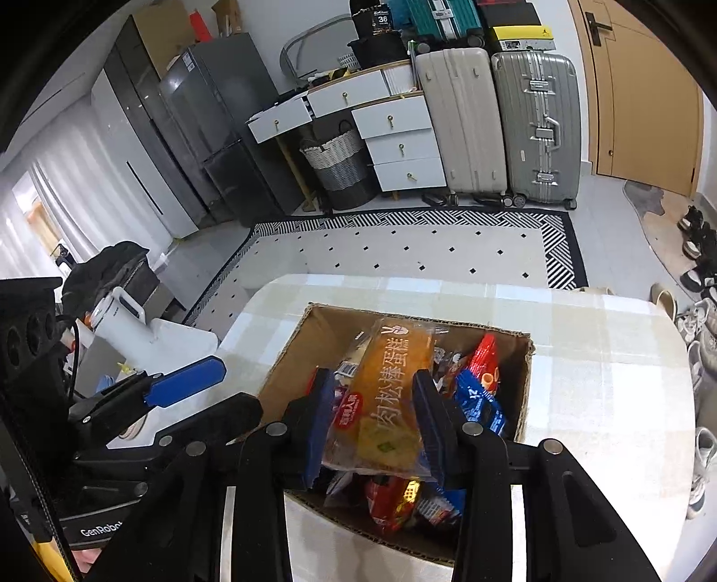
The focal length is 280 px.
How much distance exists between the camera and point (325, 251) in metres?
1.338

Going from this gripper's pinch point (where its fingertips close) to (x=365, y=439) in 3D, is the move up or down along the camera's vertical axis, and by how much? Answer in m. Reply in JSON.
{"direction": "down", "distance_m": 0.022}

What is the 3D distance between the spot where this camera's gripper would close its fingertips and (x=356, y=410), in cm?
1.5

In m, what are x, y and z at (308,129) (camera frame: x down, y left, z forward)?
(-1.203, 0.410, 1.507)

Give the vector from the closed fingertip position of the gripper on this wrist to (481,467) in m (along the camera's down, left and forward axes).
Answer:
(0.003, -0.027, -0.073)

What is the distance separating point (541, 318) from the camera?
27.3cm

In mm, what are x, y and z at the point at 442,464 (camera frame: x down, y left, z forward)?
(43, -20, 66)

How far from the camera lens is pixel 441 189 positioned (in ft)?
4.210

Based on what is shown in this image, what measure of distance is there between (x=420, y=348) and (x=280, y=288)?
37.5 centimetres

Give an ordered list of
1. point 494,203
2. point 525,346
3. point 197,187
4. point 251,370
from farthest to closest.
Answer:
point 197,187 > point 494,203 > point 251,370 > point 525,346

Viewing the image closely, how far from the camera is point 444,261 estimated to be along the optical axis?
102.3 centimetres

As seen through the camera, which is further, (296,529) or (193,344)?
(193,344)

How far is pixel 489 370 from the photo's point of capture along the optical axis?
0.164m

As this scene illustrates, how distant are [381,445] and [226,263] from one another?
194.9cm

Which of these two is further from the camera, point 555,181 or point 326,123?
point 326,123

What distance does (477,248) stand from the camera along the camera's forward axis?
1.014 meters

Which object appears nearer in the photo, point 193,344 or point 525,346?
point 525,346

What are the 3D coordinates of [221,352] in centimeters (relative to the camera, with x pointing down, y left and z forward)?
(7.1, 25.4, 41.6)

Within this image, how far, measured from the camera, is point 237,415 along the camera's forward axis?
0.362 ft

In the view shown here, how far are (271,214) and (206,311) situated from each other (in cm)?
81.8

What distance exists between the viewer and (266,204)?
171.2 centimetres

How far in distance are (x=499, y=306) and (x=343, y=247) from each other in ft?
3.553

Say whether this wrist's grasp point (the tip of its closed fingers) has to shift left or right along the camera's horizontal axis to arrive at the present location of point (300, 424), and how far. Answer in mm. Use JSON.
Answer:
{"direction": "left", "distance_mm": 22}

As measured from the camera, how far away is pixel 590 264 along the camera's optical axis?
782 millimetres

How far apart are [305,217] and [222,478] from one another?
1791 mm

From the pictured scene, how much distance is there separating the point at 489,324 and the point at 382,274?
0.810 m

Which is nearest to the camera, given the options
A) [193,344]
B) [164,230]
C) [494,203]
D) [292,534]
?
[292,534]
